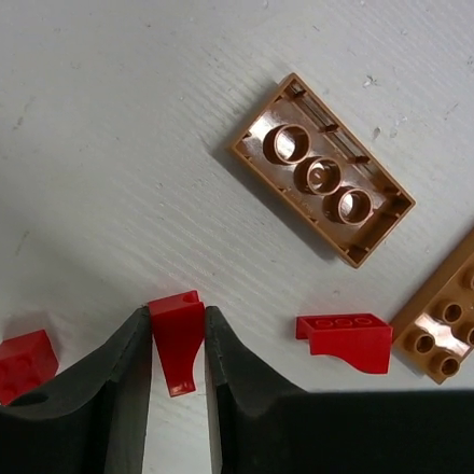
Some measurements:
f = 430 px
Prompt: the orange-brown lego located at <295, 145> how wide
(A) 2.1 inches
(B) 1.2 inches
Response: B

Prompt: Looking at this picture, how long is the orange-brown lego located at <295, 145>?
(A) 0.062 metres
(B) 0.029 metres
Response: A

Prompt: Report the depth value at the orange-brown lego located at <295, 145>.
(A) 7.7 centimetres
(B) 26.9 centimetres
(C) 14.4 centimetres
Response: C

